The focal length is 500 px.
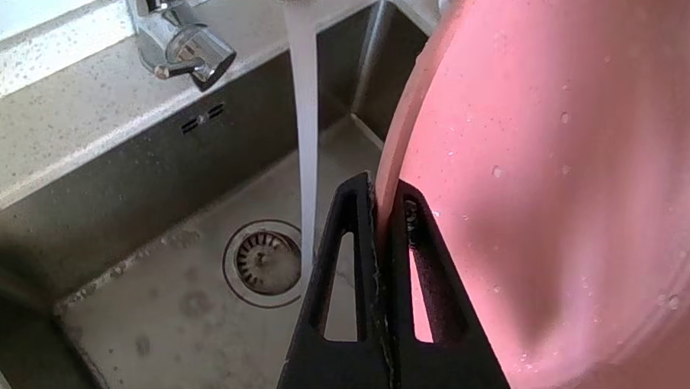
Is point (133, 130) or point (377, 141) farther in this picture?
point (377, 141)

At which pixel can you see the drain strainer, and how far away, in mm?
(262,263), 631 mm

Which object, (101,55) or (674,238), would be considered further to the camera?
(101,55)

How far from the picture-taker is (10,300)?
1.547 feet

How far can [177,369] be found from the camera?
561mm

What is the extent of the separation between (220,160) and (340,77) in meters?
0.188

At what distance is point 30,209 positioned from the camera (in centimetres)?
42.6

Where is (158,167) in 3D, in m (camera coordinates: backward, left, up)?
(-0.514, 0.195, 0.028)

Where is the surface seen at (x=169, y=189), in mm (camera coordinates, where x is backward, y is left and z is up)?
(-556, 198, 6)

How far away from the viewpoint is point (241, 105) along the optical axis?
1.766 ft

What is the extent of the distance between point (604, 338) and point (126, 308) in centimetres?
52.6

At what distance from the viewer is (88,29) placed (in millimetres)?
454

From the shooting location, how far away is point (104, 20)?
459 mm

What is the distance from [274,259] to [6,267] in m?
0.294

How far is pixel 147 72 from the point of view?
18.75 inches

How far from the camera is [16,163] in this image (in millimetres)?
415

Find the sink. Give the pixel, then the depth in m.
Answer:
(178,345), 0.574 m

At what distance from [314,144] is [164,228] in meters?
0.378

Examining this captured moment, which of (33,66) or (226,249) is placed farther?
(226,249)

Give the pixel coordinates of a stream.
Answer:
(308, 124)
